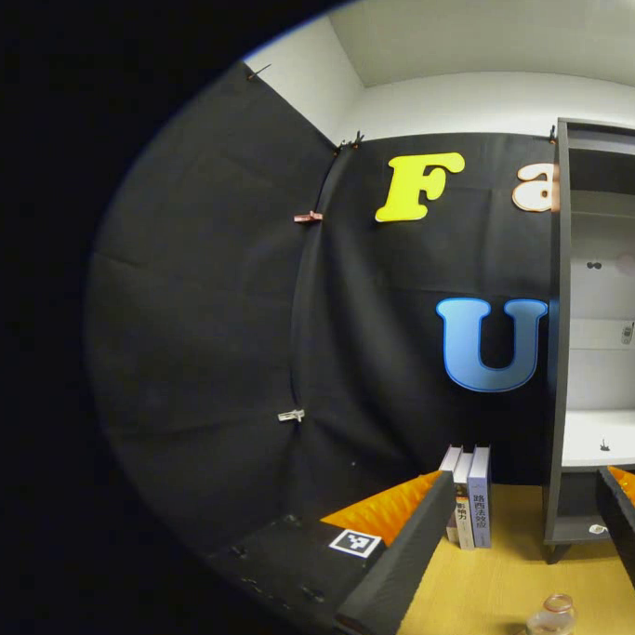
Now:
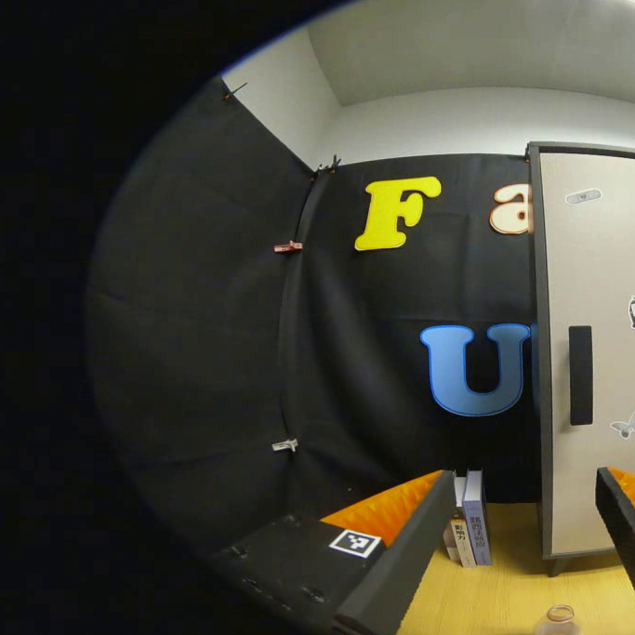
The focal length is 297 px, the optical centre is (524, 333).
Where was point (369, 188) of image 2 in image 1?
[392, 162]
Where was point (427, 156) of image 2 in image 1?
[450, 134]
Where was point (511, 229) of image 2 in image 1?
[534, 206]
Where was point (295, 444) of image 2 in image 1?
[301, 415]
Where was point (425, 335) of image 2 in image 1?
[441, 307]
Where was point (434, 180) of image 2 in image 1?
[458, 156]
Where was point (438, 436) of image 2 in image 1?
[448, 411]
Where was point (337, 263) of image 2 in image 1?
[357, 234]
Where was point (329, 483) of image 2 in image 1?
[333, 456]
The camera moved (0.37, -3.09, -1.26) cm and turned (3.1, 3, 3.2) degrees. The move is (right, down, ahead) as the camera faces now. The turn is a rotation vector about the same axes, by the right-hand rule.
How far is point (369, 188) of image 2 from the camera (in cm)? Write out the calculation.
Same point in image 1: (392, 162)
Lens distortion: too large to triangulate
Estimated depth: about 85.8 cm
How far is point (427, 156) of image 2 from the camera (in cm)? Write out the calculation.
Same point in image 1: (450, 134)
Lens distortion: too large to triangulate
Estimated depth: about 91.5 cm
